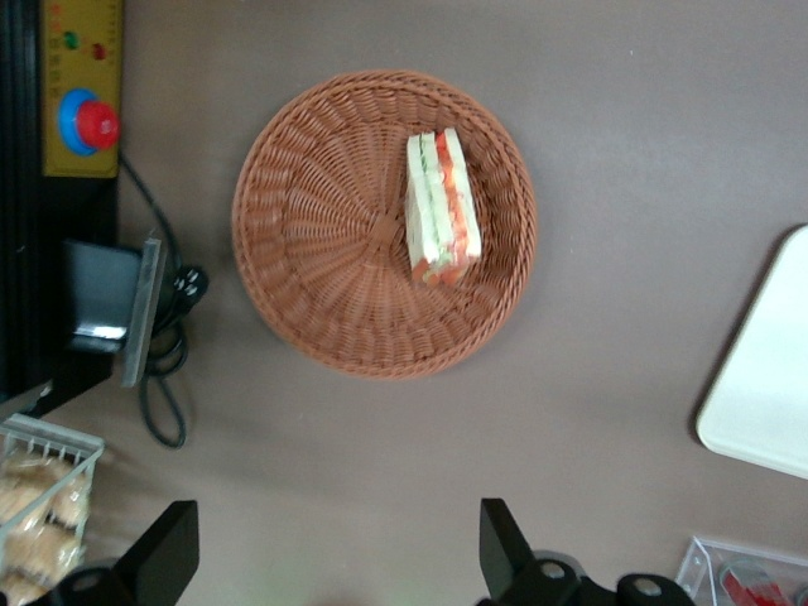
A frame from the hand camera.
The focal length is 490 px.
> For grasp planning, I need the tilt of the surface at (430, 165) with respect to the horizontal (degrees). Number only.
46
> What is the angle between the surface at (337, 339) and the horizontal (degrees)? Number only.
45
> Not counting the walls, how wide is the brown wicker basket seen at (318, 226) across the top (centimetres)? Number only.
27.4
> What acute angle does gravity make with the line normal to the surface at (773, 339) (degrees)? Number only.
0
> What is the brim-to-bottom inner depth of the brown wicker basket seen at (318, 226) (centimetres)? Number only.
4.1
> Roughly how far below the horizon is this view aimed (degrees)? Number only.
77
